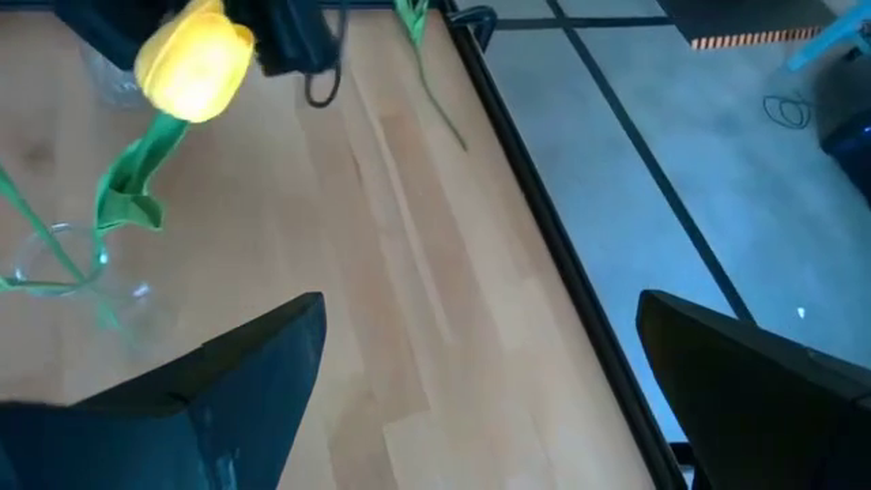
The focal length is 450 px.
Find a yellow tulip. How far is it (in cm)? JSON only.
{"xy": [195, 55], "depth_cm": 16.3}
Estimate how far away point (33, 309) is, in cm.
36.9
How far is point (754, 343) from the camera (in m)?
0.08
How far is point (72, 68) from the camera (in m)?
0.48
